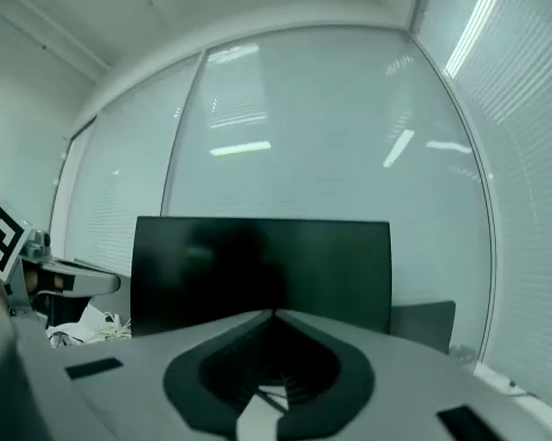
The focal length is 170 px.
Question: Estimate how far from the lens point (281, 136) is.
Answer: approximately 58.8 centimeters

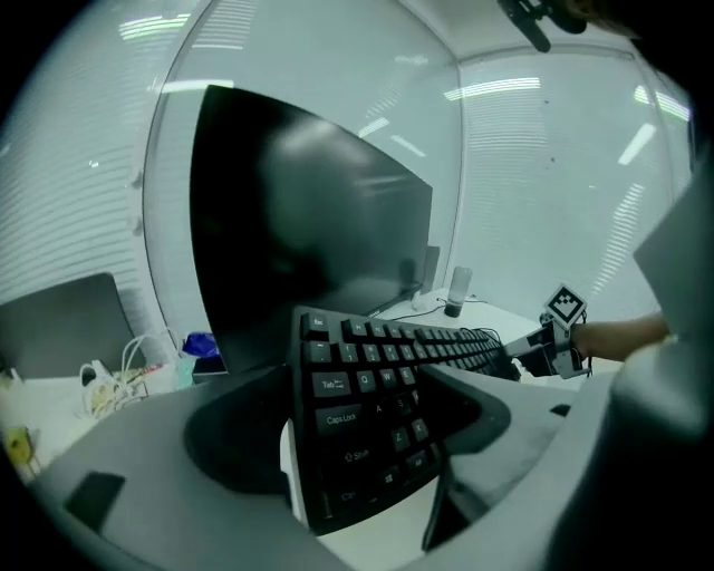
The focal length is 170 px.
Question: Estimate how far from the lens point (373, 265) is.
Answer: approximately 35.8 centimeters

